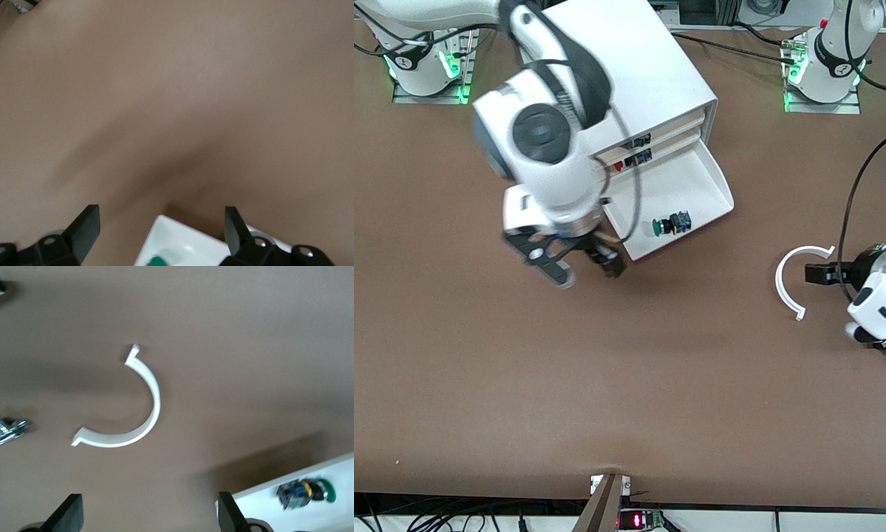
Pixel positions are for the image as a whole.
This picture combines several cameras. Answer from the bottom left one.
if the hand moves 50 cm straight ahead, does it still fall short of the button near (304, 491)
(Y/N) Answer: N
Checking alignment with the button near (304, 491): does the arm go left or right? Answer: right
